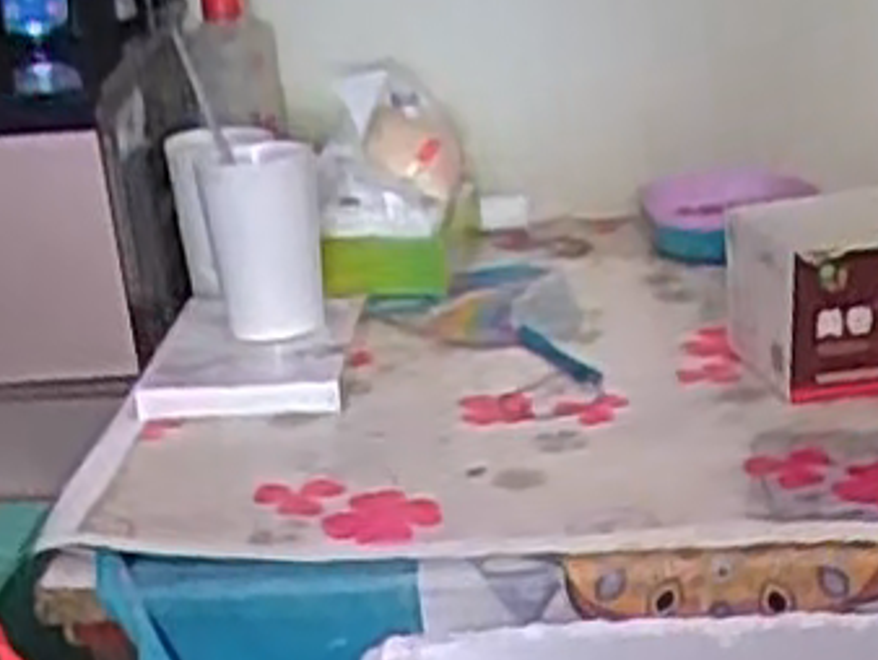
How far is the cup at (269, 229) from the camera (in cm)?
112.3
